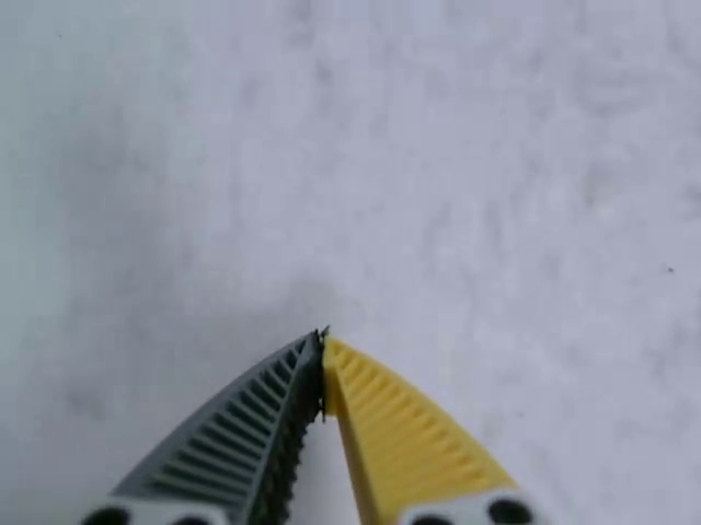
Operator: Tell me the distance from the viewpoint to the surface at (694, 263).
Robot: Its depth is about 13.1 cm.
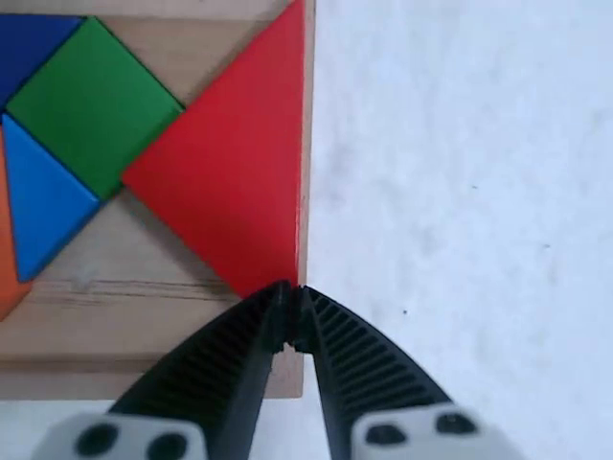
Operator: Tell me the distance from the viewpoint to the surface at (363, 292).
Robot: Its depth is about 14.4 cm.
